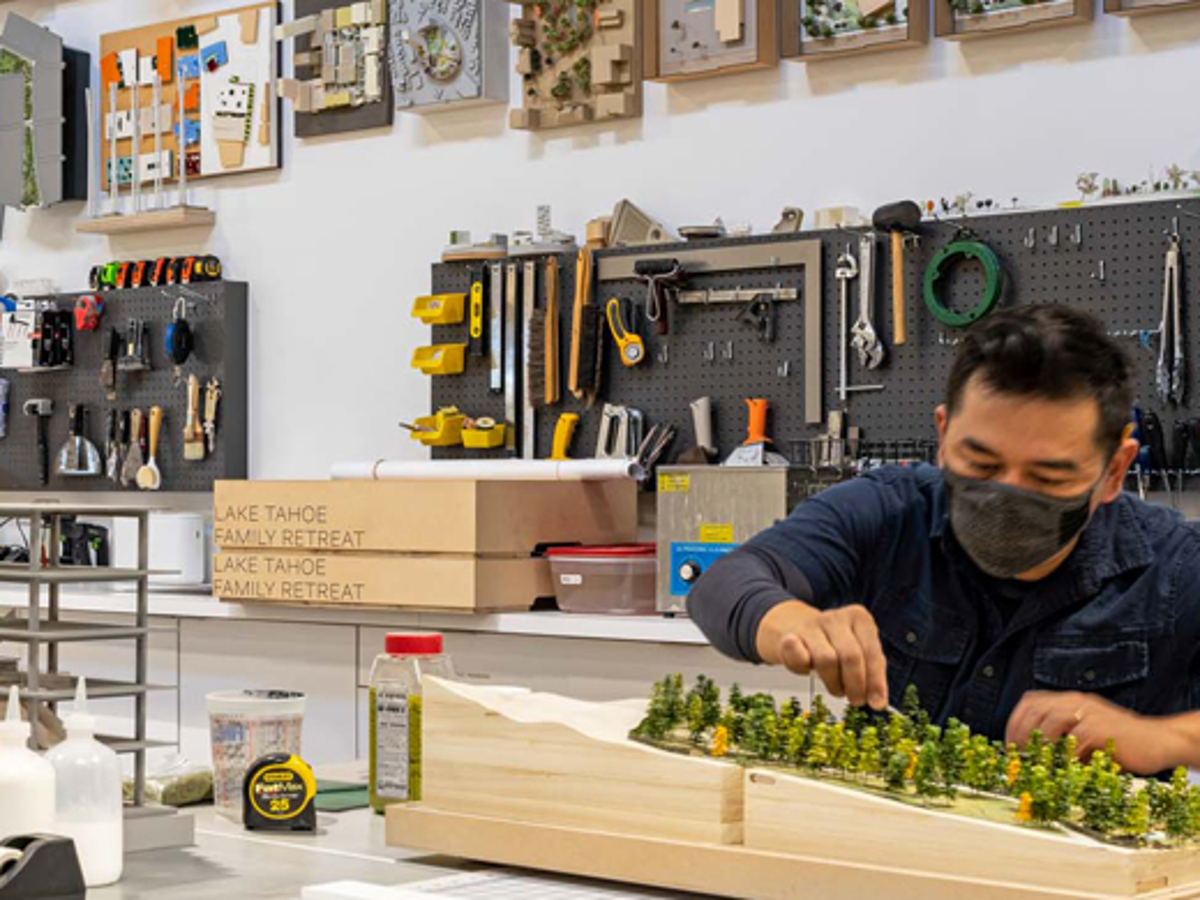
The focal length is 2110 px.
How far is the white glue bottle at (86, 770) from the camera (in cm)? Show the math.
Edge pixels: (79, 679), (107, 886)
True size ≈ 18.4 cm
Size in the image = √((107 − 79)² + (886 − 679)²) = 209 px
Depth = focal length × true size ÷ size in the image = 2110 × 18.4 ÷ 209 = 185.8 cm
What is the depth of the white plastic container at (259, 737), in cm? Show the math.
Edge pixels: (239, 690), (239, 820)
True size ≈ 14.5 cm
Size in the image = 820 − 690 = 130 px
Depth = focal length × true size ÷ size in the image = 2110 × 14.5 ÷ 130 = 235.3 cm
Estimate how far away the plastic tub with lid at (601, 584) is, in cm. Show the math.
Edge pixels: (550, 579), (657, 576)
True size ≈ 22.7 cm
Size in the image = √((657 − 550)² + (579 − 576)²) = 107 px
Depth = focal length × true size ÷ size in the image = 2110 × 22.7 ÷ 107 = 447.6 cm
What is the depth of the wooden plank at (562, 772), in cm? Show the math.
Edge pixels: (420, 740), (744, 780)
True size ≈ 29.8 cm
Size in the image = √((744 − 420)² + (780 − 740)²) = 326 px
Depth = focal length × true size ÷ size in the image = 2110 × 29.8 ÷ 326 = 192.9 cm
